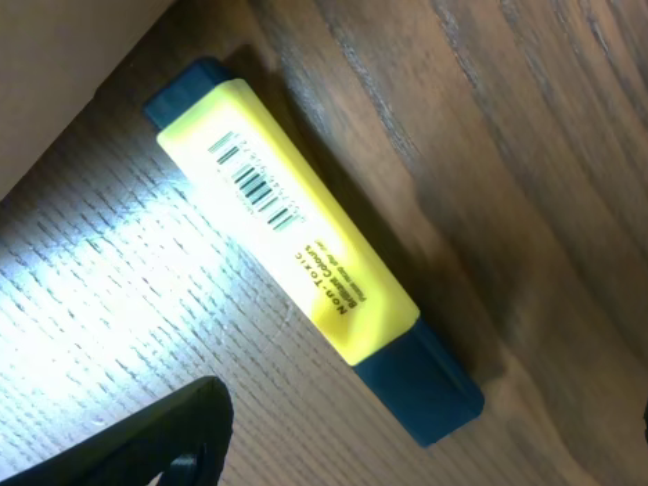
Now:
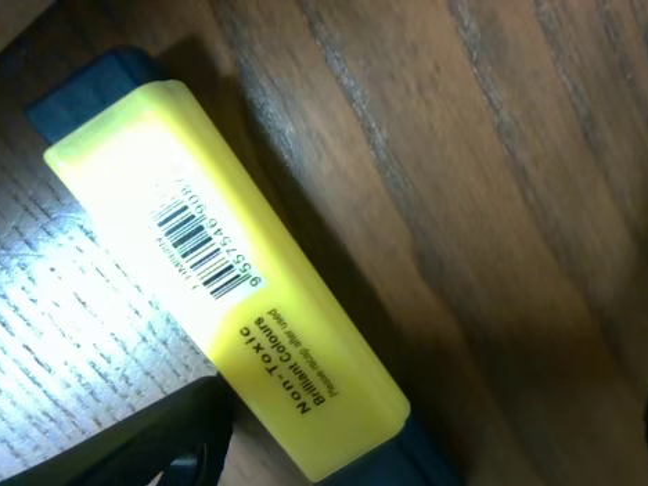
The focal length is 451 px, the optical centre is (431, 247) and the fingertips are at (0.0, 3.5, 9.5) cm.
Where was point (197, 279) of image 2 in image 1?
[263, 219]
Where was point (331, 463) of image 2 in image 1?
[364, 350]
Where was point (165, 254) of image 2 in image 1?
[241, 202]
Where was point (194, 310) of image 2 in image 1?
[262, 242]
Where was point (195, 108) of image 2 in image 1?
[254, 97]
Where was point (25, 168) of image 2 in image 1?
[136, 148]
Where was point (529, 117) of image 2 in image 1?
[499, 87]
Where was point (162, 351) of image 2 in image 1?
[237, 279]
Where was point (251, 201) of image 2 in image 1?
[297, 162]
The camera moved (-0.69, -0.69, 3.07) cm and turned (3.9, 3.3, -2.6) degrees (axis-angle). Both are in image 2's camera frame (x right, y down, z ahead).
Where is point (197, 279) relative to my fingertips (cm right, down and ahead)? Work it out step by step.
Same point in image 1: (263, 219)
Lens distortion: small
Without the rotation = (263, 219) rotated by (-3.9, -3.3, 2.6) degrees = (234, 241)
Disparity in y = 241 − 279 = -38 px
Pixels from centre = 241 − 247 = -6 px
Depth = (focal length × move down − pixels from centre × move ahead) ÷ disparity = (451 × (-0.69) − (-6) × 3.07) ÷ (-38) = (-311.19 − (-18.42)) ÷ (-38) = -292.77 ÷ (-38) = 7.7 cm
Right of the camera = (x − centre x) × depth ÷ focal length = (197 − 431) × 7.7 ÷ 451 = -4.0 cm
Down from the camera = (y − centre y) × depth ÷ focal length = (279 − 247) × 7.7 ÷ 451 = 0.5 cm
Offset = (right, down, depth) − fingertips = (-4.0, 0.5, 7.7) − (0.0, 3.5, 9.5) = (-4.0, -3.0, -1.8) cm
Between the fingers? no
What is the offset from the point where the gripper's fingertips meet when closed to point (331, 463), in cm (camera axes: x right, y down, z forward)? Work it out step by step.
Same point in image 1: (364, 350)
Lens distortion: small
Without the rotation = (364, 350) rotated by (-3.9, -3.3, 2.6) degrees = (330, 380)
Disparity in y = 380 − 463 = -83 px
Pixels from centre = 380 − 247 = 133 px
Depth = (focal length × move down − pixels from centre × move ahead) ÷ disparity = (451 × (-0.69) − 133 × 3.07) ÷ (-83) = (-311.19 − 408.31) ÷ (-83) = -719.5 ÷ (-83) = 8.7 cm
Right of the camera = (x − centre x) × depth ÷ focal length = (331 − 431) × 8.7 ÷ 451 = -1.9 cm
Down from the camera = (y − centre y) × depth ÷ focal length = (463 − 247) × 8.7 ÷ 451 = 4.2 cm
Offset = (right, down, depth) − fingertips = (-1.9, 4.2, 8.7) − (0.0, 3.5, 9.5) = (-1.9, 0.7, -0.8) cm
Between the fingers? yes
